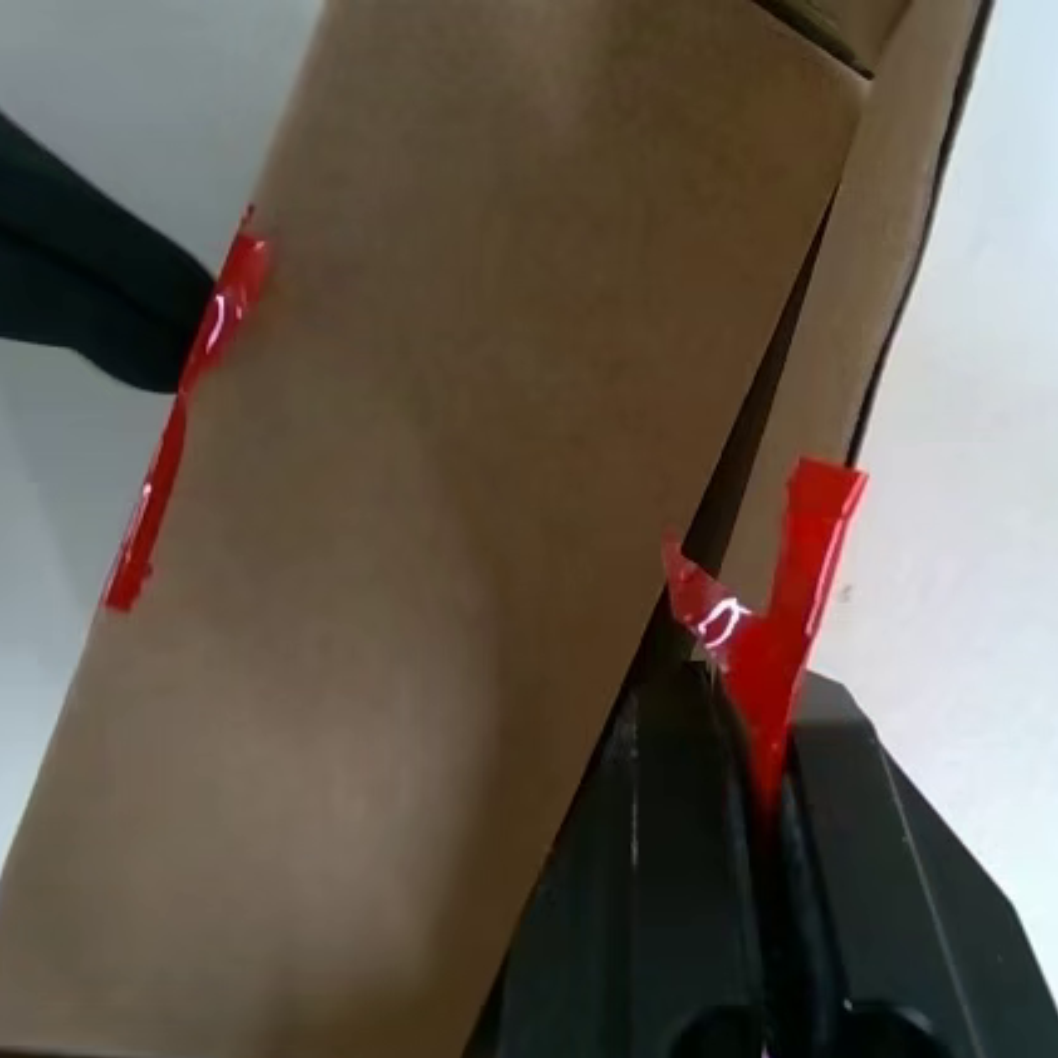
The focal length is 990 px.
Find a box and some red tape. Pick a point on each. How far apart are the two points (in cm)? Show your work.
Box: pixel (594, 245), depth ≈ 12.4 cm
Red tape: pixel (242, 275), depth ≈ 11.1 cm
Offset across the image ≈ 3.9 cm
Depth offset = 12.4 − 11.1 = 1.3 cm
Straight-line distance = √(offset across the image² + depth offset²) = √(3.9² + 1.3²) = 4.1 cm
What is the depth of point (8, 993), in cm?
10.4
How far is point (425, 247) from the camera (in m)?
0.12
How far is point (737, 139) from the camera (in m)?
0.13
